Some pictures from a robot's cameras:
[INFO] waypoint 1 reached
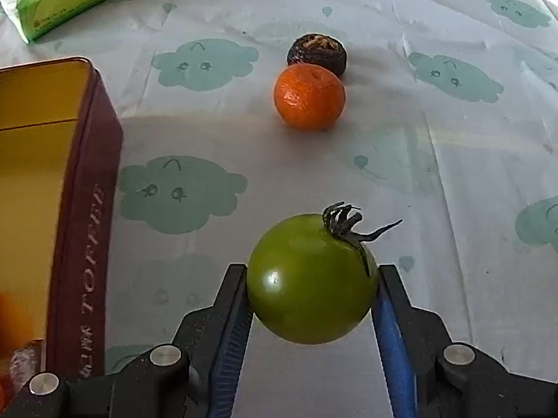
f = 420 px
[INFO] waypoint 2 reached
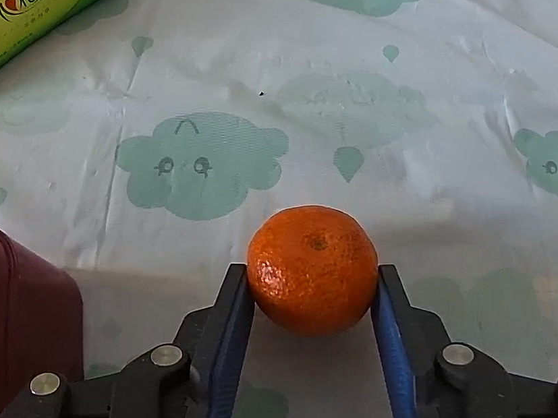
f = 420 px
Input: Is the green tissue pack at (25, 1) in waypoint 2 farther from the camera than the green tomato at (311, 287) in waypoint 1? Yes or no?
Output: Yes.
